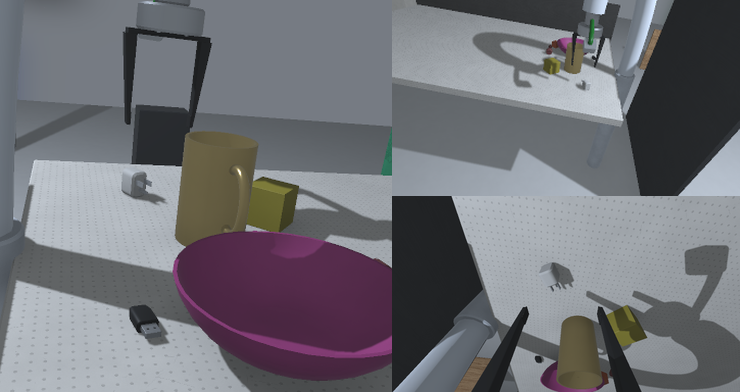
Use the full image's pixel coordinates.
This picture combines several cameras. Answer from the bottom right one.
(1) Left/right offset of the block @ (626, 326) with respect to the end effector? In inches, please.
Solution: About 4.2 in right, I think.
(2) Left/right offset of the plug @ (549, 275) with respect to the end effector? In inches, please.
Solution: About 0.8 in left, I think.
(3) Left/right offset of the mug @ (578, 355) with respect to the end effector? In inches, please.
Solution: About 1.0 in right, I think.
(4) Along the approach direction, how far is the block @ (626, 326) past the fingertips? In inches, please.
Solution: Estimated 1.8 in.
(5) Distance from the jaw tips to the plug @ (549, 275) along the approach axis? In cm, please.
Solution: Around 6.0 cm to go.
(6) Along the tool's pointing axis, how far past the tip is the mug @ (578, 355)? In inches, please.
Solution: Still 0.2 in.
